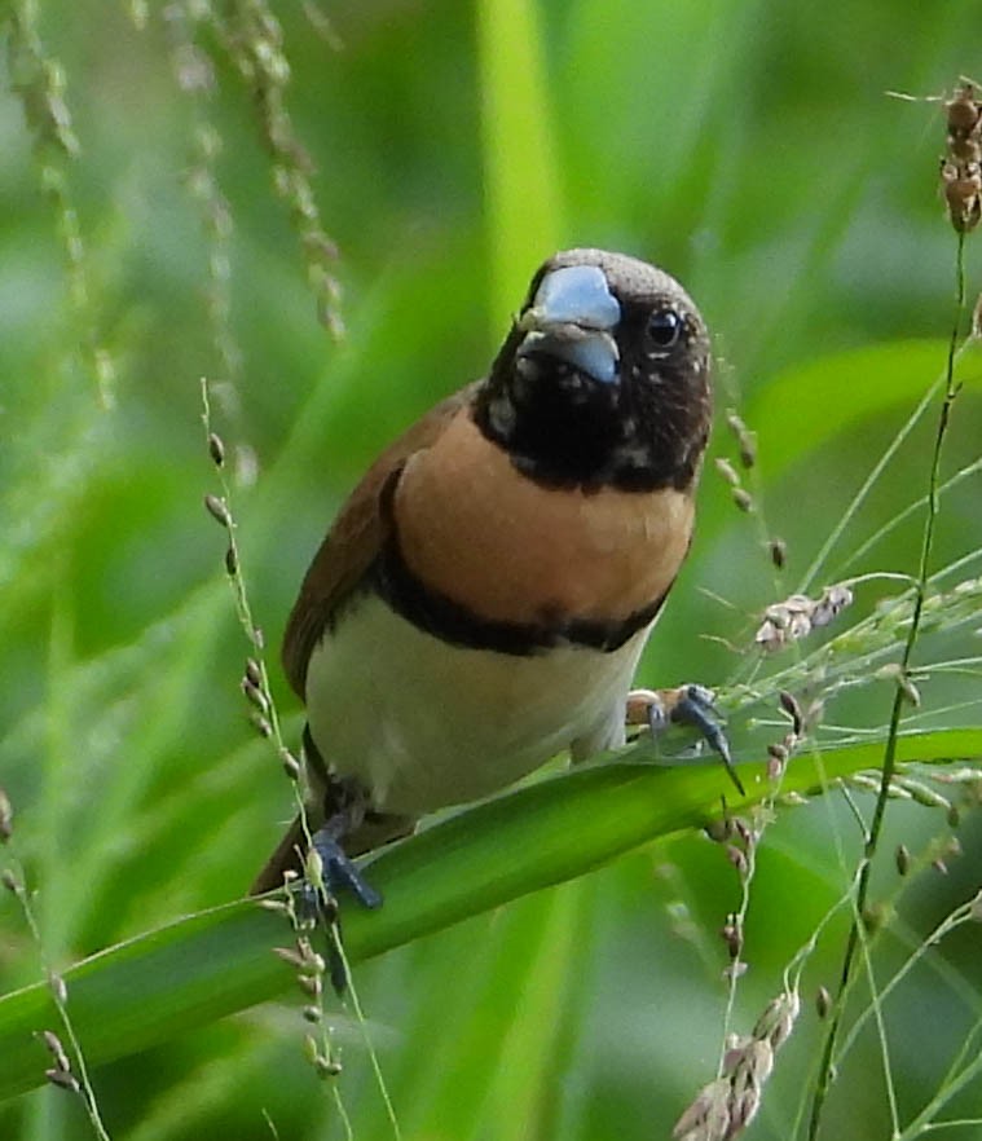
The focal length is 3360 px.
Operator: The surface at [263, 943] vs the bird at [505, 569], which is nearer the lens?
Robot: the surface at [263, 943]
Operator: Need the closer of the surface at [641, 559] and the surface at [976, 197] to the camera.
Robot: the surface at [976, 197]
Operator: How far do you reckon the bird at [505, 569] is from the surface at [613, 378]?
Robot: 2.7 cm
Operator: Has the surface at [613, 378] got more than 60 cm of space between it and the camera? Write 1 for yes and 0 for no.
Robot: 0
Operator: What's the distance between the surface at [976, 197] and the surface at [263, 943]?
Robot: 11.0 cm
